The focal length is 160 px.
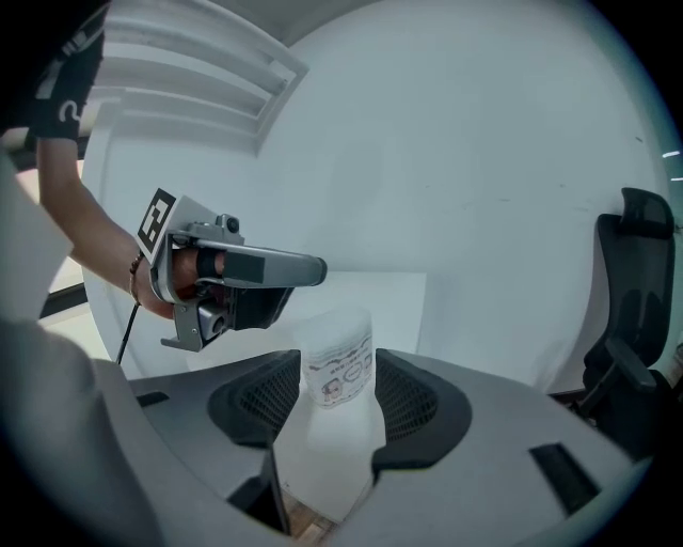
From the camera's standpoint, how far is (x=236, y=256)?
107 millimetres

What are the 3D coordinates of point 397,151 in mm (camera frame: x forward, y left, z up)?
(531, -222, 477)

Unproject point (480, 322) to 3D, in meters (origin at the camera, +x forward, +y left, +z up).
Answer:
(0.513, -0.561, -0.201)

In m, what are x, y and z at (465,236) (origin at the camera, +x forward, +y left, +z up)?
(0.491, -0.450, 0.128)

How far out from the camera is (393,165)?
1.820 feet

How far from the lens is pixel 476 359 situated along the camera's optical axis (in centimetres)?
53.4

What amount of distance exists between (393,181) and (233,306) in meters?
0.661

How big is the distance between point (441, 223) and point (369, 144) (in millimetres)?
440

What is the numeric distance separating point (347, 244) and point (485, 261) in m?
0.568

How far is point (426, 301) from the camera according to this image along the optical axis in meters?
0.612

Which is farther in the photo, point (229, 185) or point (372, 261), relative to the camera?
point (229, 185)

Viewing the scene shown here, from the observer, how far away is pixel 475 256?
1.599 ft

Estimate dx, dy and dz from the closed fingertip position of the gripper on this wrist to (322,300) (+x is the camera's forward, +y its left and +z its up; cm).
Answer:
(35.7, 4.7, -3.1)

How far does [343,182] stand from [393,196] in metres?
0.241

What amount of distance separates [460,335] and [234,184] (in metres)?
1.454

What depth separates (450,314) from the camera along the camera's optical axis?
571 millimetres

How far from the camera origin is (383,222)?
633 millimetres

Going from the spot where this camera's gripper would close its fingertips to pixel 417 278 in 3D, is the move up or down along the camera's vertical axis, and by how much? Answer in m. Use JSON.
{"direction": "up", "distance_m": 0.032}

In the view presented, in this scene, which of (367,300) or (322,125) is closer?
(367,300)

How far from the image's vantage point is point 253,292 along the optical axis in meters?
0.157

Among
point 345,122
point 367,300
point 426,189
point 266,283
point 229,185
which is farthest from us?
point 229,185

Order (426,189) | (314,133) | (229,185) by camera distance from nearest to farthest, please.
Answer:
(426,189) < (314,133) < (229,185)

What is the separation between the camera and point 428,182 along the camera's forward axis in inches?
20.12

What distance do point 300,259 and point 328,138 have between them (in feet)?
2.739

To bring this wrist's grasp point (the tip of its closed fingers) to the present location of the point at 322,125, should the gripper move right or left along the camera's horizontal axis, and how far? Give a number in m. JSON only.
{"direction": "left", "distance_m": 0.086}

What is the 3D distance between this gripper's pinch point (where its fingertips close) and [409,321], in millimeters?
228
